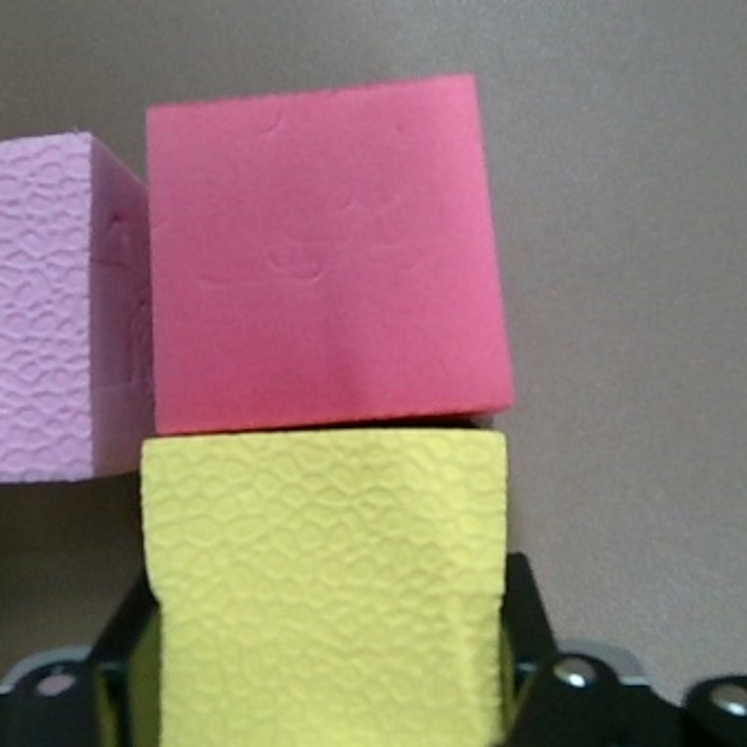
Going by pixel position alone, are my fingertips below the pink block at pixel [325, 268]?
yes
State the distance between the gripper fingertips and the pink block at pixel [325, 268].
0.065 meters
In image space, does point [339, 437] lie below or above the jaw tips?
above
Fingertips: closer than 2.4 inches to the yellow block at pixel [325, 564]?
yes
